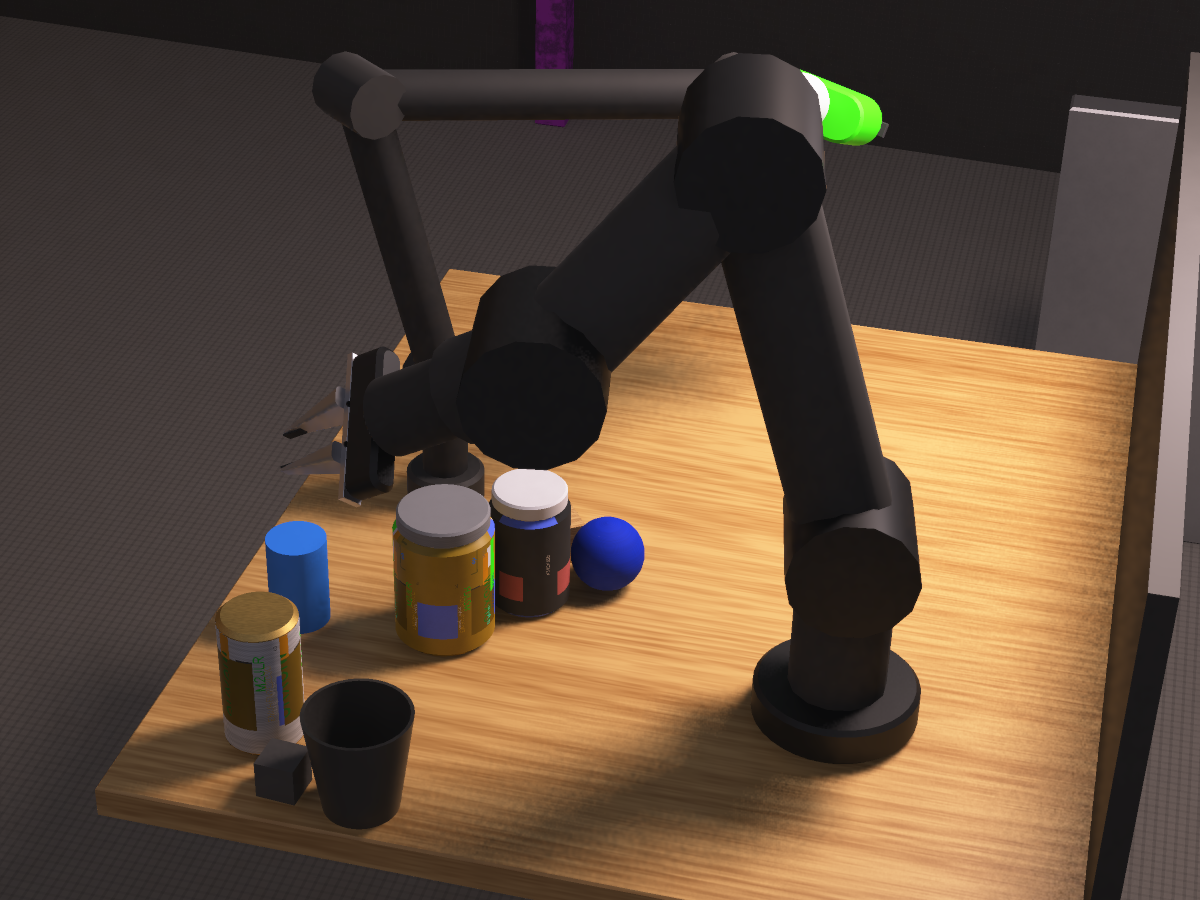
Input: With the gripper opened to 0.2m, will the cup fit between the fingers?
Output: yes
Input: How far does the jar at (531, 542) lie from the point of view of this shot in m?
Output: 1.94m
Input: What would the cup measure tip to tip in m?
Output: 0.12m
Input: Give me the width of the cube at (282, 771), please. I need it in m.
Output: 0.05m
Input: Would you say the cup or the ball is farther from the camera?
Output: the ball
Input: What's the 3D distance the cube at (282, 771) to the jar at (531, 542) in m?
Output: 0.31m
